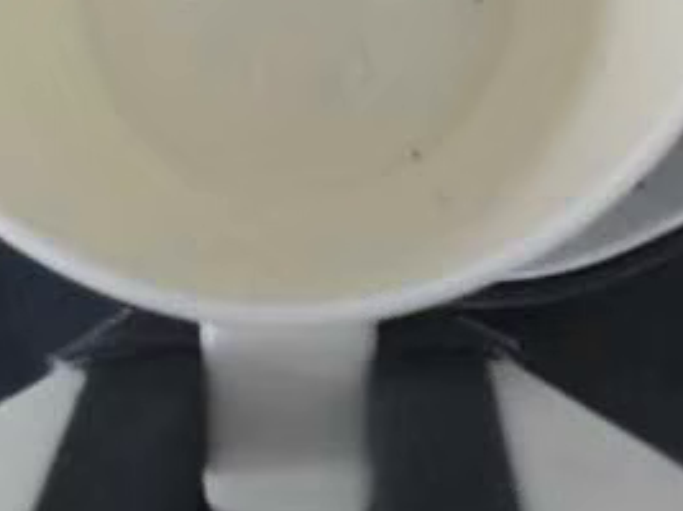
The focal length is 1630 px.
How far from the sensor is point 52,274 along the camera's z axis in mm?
253

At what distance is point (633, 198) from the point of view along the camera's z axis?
220 millimetres

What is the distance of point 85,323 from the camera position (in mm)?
251

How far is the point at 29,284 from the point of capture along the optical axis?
25.2 cm

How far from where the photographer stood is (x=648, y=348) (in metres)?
0.25

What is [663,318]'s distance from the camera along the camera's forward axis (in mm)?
251
